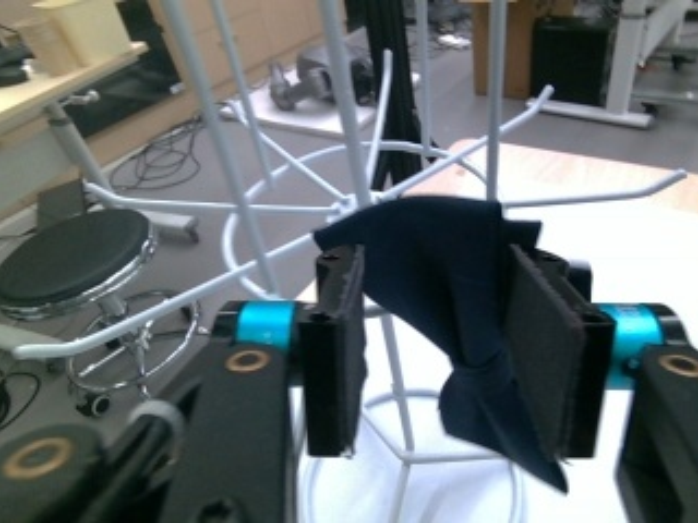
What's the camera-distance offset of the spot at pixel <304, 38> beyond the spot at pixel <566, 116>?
about 1.13 m
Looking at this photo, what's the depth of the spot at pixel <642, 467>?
about 0.07 m
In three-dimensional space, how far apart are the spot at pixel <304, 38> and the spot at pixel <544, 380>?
about 3.34 m
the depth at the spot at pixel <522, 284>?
about 0.10 m
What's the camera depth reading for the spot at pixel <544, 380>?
about 0.08 m
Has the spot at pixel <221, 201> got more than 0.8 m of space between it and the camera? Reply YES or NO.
YES
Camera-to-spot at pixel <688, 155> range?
about 1.56 m
